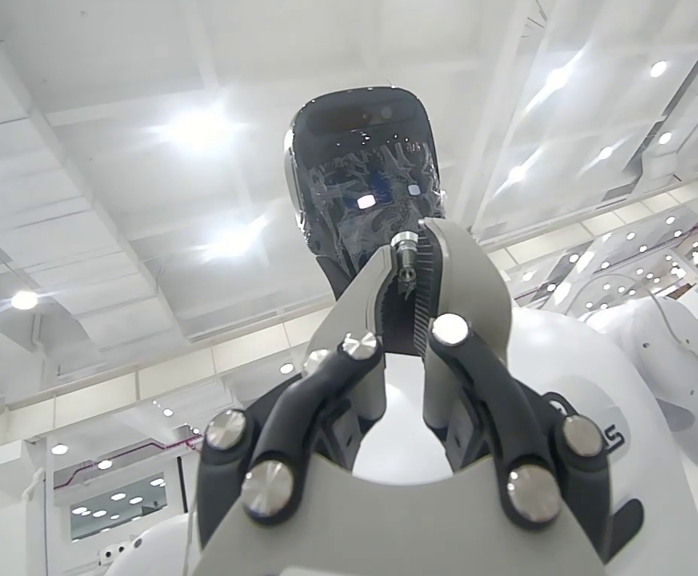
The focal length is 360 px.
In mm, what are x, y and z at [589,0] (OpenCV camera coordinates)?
(2335, -2780, 2828)

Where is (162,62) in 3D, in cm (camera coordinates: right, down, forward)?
(-153.0, -184.5, 288.1)

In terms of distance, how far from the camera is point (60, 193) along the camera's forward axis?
3.428 m

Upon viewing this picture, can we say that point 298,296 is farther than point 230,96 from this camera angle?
Yes

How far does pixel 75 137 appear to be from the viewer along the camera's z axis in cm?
320.8

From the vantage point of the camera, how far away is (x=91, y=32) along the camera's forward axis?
2651 mm

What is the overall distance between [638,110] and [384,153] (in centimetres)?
548.2

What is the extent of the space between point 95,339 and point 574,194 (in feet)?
22.557

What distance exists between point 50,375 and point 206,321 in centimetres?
191.9

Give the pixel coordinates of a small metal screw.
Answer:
[406, 250]

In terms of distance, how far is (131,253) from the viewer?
4061mm

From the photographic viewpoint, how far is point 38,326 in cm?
455.2

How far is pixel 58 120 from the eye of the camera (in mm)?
3058

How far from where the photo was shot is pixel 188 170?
358.6 centimetres

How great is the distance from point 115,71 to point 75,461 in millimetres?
4891

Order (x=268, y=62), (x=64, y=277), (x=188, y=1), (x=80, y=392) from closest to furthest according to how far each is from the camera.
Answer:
(x=188, y=1)
(x=268, y=62)
(x=64, y=277)
(x=80, y=392)

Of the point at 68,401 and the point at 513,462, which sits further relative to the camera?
the point at 68,401

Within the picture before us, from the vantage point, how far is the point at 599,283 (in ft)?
18.862
